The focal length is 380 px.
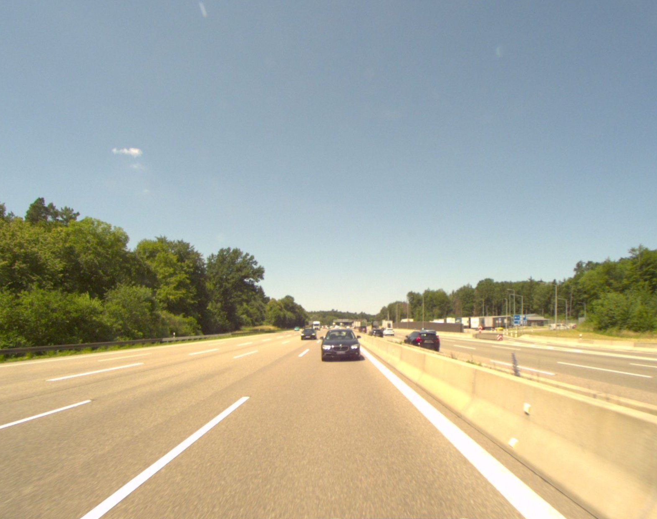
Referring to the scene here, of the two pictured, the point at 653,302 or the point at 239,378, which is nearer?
the point at 239,378

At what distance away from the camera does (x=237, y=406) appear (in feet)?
25.5

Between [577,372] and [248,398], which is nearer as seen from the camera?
[248,398]

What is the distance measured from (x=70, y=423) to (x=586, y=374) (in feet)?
55.3

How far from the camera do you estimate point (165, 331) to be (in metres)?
51.4

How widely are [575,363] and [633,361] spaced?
14.2 feet

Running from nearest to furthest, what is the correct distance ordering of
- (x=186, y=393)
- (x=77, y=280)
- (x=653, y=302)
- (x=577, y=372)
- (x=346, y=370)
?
(x=186, y=393) < (x=346, y=370) < (x=577, y=372) < (x=77, y=280) < (x=653, y=302)

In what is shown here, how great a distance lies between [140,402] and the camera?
334 inches

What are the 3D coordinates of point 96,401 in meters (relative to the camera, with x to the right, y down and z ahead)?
(-5.61, 3.44, 8.80)

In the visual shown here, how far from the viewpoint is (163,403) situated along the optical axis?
839 cm

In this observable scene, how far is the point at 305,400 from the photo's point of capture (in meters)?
8.28

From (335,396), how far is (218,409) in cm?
266

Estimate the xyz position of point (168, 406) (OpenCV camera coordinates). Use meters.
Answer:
(-3.54, 3.25, 7.97)

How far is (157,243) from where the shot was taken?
77437mm

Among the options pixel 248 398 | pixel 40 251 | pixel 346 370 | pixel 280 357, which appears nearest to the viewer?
pixel 248 398

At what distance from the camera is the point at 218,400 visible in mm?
8462

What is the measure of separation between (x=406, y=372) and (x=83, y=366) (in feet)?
53.4

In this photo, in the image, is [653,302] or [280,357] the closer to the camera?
[280,357]

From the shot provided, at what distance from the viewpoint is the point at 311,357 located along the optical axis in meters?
19.6

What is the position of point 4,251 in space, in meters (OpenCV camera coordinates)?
(-35.05, -0.48, 42.76)

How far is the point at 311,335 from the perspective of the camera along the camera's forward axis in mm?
44873

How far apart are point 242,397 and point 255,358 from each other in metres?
12.0

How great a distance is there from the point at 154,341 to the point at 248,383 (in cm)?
3376
